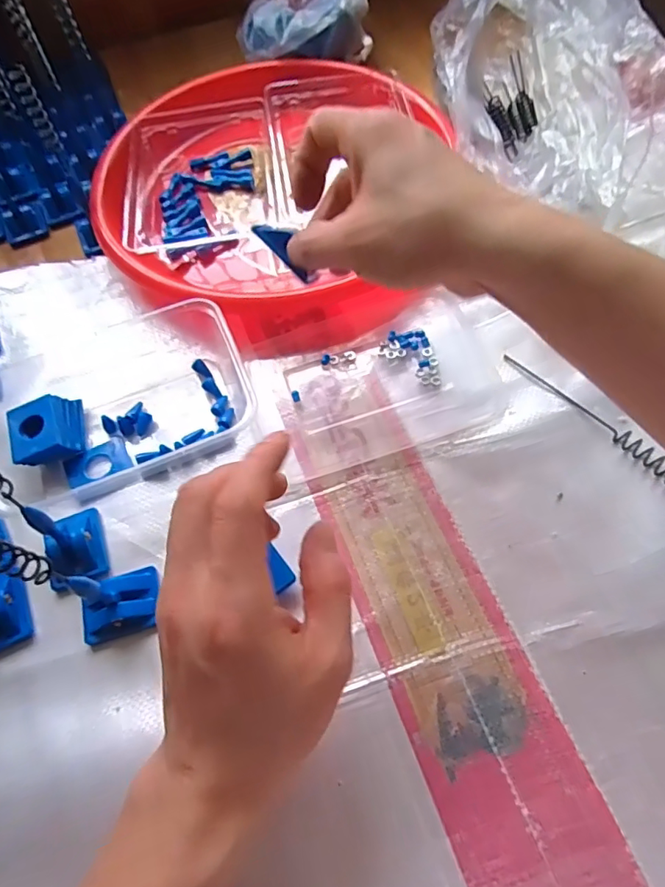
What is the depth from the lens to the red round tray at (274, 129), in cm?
43.2
